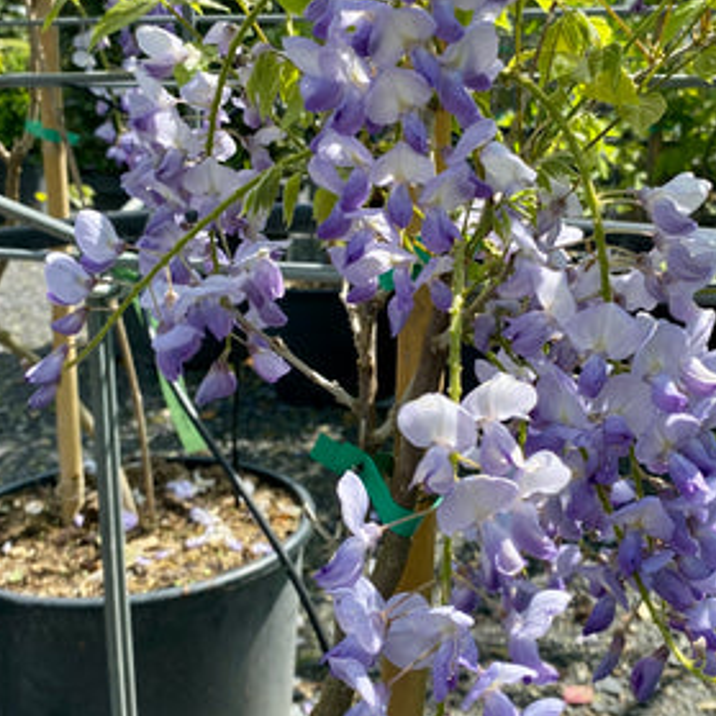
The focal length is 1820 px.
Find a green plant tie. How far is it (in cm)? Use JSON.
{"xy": [370, 478], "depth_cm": 84.5}
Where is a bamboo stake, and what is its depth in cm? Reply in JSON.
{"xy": [57, 206], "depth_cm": 157.3}
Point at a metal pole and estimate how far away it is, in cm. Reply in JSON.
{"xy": [111, 547], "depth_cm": 118.4}
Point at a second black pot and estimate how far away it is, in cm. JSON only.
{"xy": [175, 671], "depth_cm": 146.6}
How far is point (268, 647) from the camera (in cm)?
153.8
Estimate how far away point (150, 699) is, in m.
1.463
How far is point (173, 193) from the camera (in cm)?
84.6
